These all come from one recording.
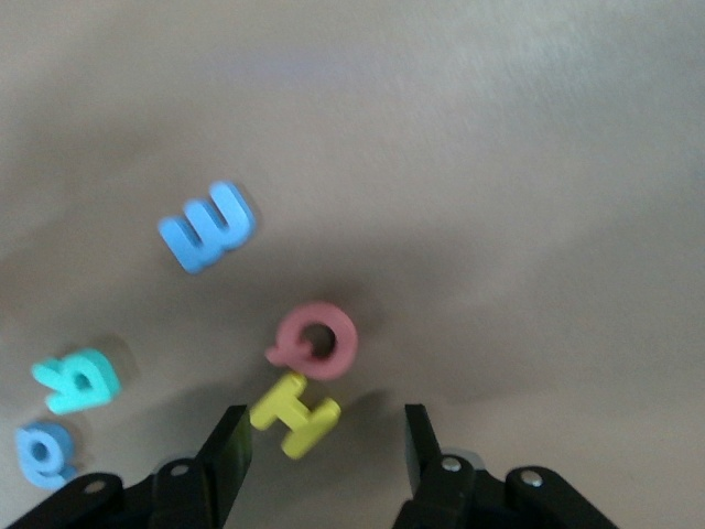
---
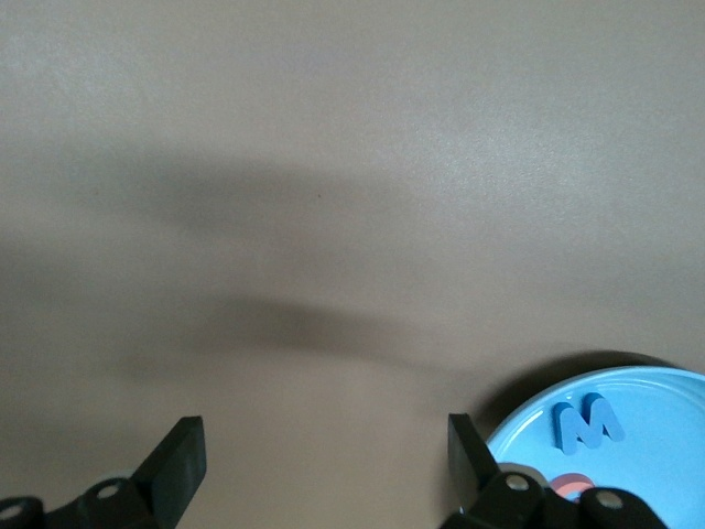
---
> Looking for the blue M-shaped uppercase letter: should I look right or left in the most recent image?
right
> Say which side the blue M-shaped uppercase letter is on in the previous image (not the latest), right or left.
left
